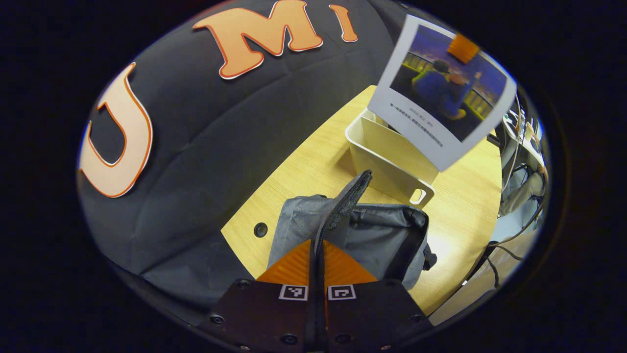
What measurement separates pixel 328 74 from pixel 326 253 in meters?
0.638

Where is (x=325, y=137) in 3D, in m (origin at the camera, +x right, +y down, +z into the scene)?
(0.053, -0.186, 0.597)

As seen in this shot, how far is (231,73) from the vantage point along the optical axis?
0.236 m

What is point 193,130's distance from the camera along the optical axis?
0.251m

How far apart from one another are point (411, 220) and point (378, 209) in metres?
0.088

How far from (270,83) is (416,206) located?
534 mm

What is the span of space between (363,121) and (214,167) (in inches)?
15.88

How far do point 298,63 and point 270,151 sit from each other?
0.340 metres

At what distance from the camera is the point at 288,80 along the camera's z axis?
37.0 cm

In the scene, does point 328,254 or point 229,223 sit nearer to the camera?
point 328,254

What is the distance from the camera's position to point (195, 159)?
0.958ft

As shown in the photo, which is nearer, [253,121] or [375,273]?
[375,273]

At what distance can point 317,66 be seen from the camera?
0.418m

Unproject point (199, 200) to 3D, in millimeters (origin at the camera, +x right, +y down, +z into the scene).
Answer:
(-315, 69, 351)

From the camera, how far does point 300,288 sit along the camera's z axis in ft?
0.212

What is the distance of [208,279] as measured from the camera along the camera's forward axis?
432 mm

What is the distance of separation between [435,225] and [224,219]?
2.162 feet

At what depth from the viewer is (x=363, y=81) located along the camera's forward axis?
2.056ft

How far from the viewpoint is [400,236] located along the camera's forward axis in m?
0.300

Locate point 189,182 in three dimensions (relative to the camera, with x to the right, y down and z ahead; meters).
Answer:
(-0.305, 0.010, 0.302)

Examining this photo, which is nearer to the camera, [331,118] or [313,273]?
[313,273]

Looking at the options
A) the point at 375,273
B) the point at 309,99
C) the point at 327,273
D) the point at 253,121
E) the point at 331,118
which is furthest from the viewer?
the point at 331,118

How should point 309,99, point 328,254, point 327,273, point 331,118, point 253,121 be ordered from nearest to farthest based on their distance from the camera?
point 327,273, point 328,254, point 253,121, point 309,99, point 331,118
